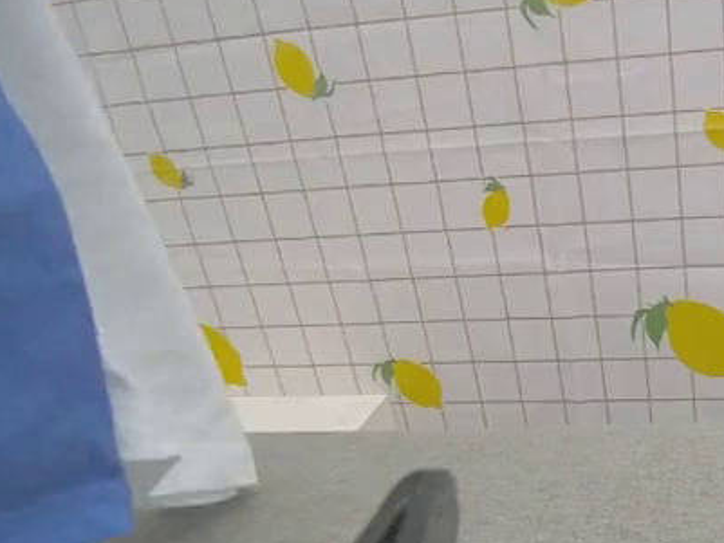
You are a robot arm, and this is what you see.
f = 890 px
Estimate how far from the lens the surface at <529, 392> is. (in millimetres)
Roughly 995 millimetres.
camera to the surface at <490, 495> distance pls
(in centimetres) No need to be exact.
Roughly 39 centimetres.
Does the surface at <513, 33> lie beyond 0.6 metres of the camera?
Yes.
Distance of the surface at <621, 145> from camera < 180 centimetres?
Yes.
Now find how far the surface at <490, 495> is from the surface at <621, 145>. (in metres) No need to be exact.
Roughly 0.56 metres.
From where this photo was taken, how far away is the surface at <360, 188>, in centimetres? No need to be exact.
Roughly 99 centimetres.
